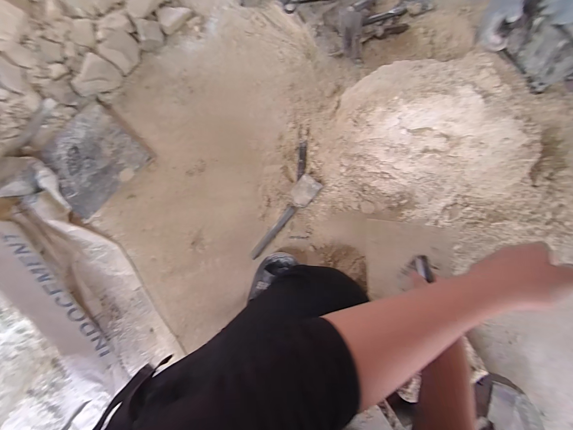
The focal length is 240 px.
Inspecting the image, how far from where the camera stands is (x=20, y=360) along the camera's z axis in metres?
0.52

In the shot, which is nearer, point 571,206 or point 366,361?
point 366,361

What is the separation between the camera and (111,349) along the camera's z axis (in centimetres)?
60.5

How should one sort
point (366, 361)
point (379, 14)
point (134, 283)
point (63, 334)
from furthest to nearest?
point (379, 14) > point (134, 283) > point (63, 334) > point (366, 361)

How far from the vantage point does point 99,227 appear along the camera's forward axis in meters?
0.66

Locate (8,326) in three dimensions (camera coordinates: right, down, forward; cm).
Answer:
(-59.2, 23.7, 51.5)

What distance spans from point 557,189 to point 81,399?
1297 mm

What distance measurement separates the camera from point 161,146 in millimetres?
686

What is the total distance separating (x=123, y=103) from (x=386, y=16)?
0.83 meters

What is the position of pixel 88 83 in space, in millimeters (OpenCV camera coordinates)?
(-549, -364, 670)

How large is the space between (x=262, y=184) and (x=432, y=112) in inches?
17.30

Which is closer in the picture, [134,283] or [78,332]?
[78,332]

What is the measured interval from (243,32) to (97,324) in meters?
0.92

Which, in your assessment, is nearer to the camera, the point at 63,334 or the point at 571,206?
the point at 63,334

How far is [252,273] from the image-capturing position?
64.8 centimetres

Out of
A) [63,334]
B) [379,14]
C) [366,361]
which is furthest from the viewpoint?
[379,14]

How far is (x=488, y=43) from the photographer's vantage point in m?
0.64

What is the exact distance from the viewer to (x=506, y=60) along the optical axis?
698 mm

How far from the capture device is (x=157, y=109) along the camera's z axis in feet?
2.31

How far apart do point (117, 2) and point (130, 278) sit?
804 mm

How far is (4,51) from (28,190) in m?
0.37

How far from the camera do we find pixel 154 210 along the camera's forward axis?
667mm

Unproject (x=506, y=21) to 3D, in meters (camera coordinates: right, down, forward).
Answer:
(0.562, -0.496, 0.618)
